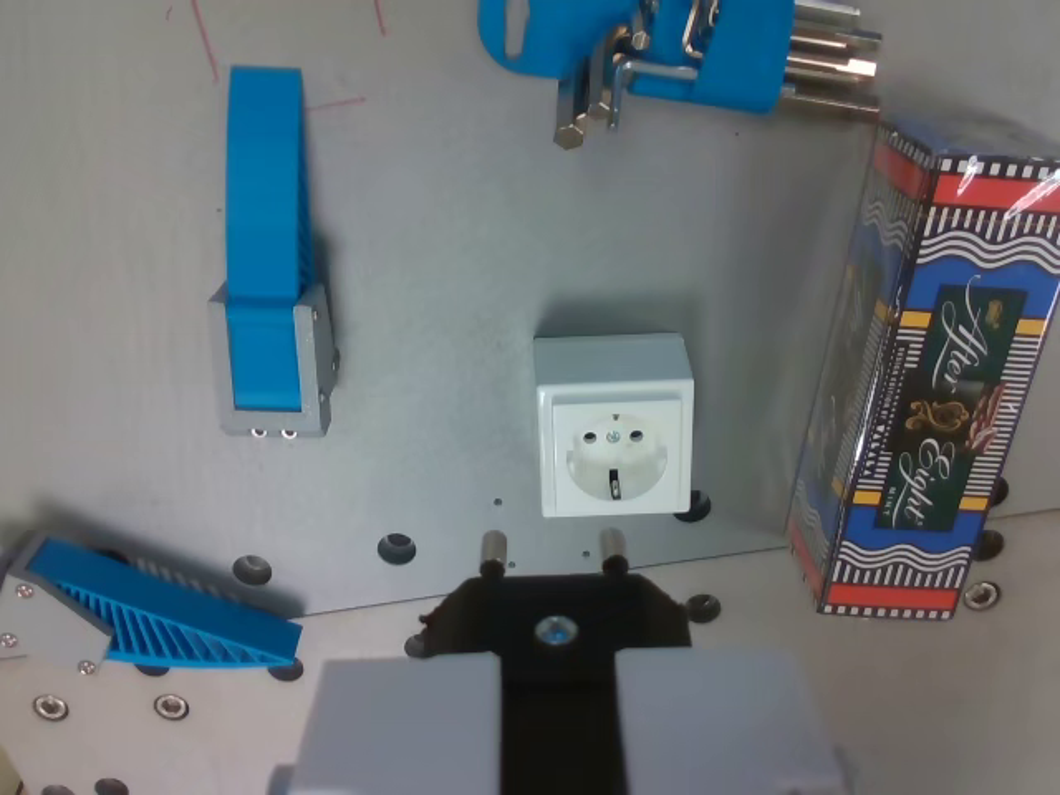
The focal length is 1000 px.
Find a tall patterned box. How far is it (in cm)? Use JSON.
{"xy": [948, 297], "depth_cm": 35.8}
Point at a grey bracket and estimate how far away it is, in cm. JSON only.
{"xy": [318, 360], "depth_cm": 39.0}
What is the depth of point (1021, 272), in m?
0.353
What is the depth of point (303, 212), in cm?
38.7
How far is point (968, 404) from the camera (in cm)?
37.7
